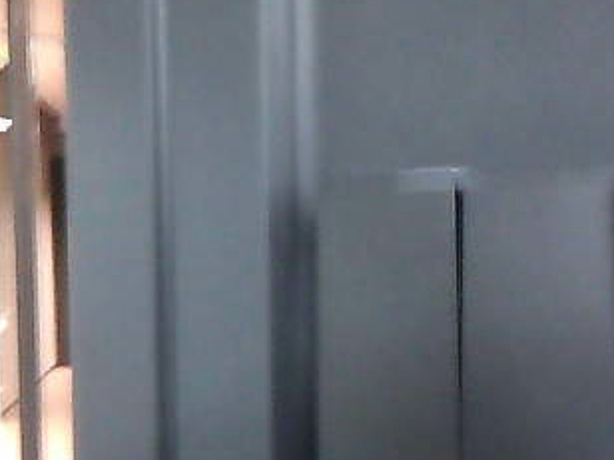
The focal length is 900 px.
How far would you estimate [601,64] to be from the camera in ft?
0.576

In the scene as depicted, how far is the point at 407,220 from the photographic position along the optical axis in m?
0.173

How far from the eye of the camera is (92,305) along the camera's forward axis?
0.658ft

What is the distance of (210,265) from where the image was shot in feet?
0.629

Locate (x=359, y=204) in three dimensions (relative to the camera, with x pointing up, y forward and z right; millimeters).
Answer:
(5, 177, 10)

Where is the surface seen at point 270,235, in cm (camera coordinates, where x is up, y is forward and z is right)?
(-0.1, 18.7, -0.8)

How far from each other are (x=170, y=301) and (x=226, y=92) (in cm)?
4.6

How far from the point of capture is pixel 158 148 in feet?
0.642

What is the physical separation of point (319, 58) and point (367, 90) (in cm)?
1.3

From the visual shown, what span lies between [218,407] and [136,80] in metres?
0.072

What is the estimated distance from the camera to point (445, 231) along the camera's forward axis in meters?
0.170

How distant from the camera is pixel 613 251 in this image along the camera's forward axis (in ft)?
0.519

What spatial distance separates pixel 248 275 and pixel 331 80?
0.046 meters

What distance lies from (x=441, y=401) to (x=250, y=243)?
5.1cm

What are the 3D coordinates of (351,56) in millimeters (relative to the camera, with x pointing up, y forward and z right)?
(37, 194, 10)

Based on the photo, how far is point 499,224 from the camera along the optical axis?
0.166 metres

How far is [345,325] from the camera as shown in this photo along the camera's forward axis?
0.177 meters
